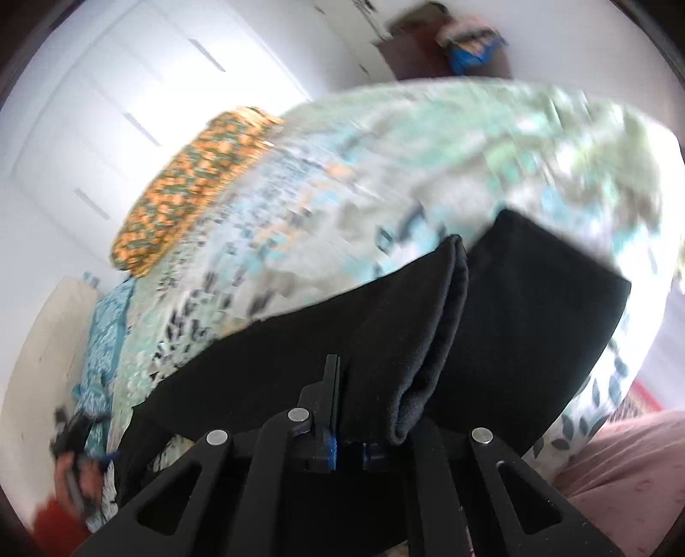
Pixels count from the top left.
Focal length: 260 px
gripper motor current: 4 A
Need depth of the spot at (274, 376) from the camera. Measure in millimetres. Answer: Approx. 236 mm
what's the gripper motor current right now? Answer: 4 A
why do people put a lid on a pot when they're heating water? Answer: it keeps the heat in so the water boils faster.
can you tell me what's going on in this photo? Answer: a gripper is holding some black fabric over a bed with a patterned cover, and part of another gripper-like device in someone's hand shows at the left.
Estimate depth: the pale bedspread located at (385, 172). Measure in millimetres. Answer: Approx. 349 mm
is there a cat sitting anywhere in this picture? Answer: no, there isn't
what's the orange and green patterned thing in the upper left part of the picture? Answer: a pillow
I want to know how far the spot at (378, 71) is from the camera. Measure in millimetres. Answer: Approx. 2080 mm
